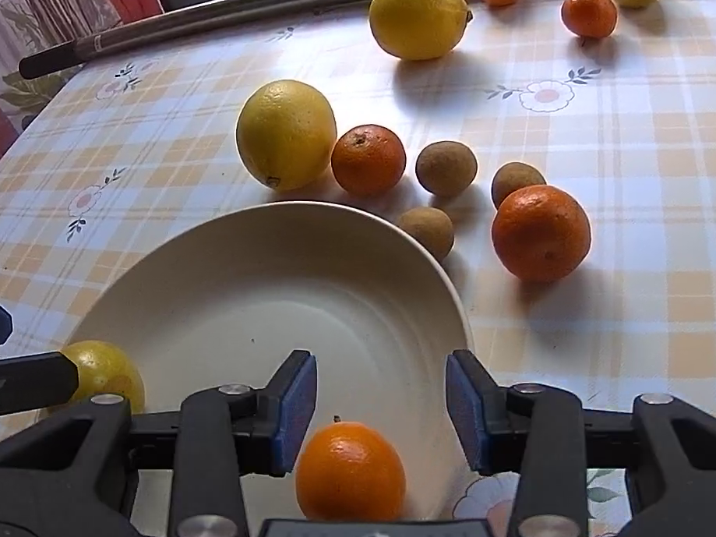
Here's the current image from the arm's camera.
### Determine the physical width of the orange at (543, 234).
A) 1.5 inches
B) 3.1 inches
A

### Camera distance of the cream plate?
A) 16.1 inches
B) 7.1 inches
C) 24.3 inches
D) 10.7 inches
D

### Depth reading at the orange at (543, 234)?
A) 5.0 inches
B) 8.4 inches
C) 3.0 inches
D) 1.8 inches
B

